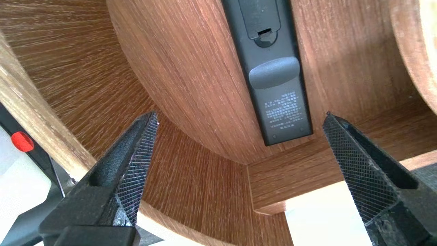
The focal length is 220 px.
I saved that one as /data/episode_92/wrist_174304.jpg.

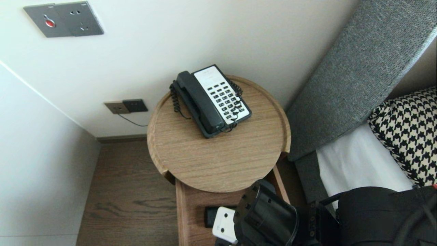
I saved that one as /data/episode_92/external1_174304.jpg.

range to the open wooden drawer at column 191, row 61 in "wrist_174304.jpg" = 20.0 cm
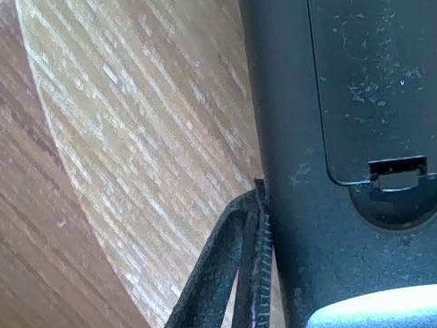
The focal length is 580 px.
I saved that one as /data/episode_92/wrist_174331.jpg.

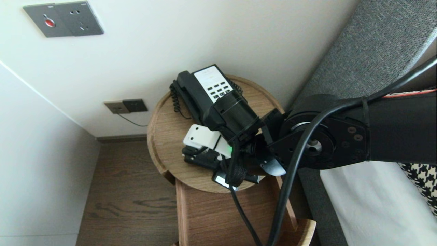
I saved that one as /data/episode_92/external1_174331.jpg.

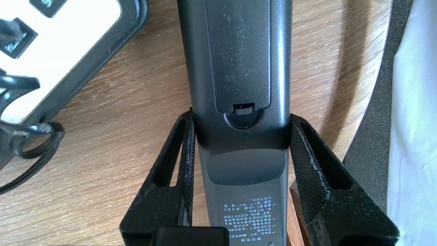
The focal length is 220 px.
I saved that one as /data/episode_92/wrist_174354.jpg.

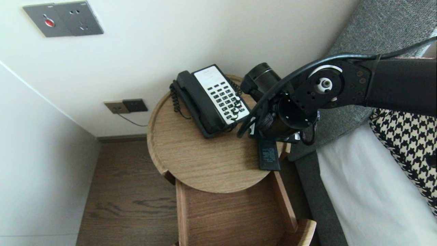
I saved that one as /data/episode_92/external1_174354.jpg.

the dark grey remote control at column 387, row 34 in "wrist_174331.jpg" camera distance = 9.1 cm
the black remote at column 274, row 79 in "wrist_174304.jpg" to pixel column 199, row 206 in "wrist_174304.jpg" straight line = 12.4 cm
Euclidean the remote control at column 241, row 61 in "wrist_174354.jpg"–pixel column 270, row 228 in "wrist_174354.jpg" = 9.4 cm
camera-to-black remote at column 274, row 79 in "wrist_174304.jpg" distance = 19.3 cm
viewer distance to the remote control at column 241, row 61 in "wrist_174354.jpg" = 9.6 cm
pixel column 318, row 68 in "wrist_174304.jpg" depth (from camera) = 20.4 cm
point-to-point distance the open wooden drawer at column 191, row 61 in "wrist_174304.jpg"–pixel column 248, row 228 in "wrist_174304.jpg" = 15.4 cm
